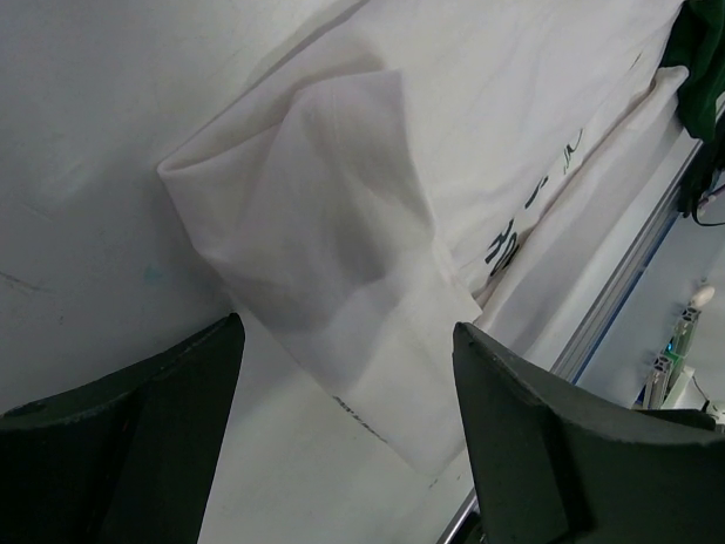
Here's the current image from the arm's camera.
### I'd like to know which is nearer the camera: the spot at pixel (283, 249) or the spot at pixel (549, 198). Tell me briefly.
The spot at pixel (283, 249).

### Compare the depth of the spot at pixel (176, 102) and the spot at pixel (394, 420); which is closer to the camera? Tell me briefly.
the spot at pixel (176, 102)

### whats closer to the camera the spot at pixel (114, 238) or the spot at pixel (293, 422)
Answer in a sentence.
The nearer one is the spot at pixel (114, 238).

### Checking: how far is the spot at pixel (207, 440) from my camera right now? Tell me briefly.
Depth: 11.8 centimetres.

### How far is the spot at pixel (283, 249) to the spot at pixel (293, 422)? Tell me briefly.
Best guess: 8.7 centimetres.

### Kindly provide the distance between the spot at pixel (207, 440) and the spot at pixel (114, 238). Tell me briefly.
5.7 centimetres or so.

